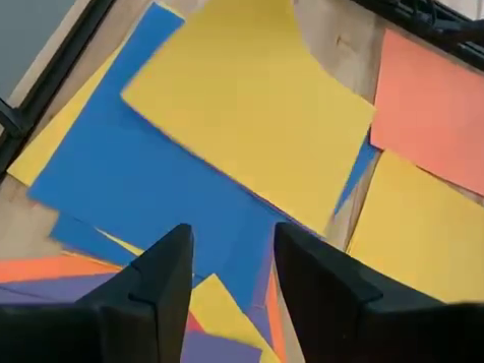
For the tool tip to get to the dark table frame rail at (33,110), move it 20.5 cm left, 0.7 cm up and 27.2 cm forward.
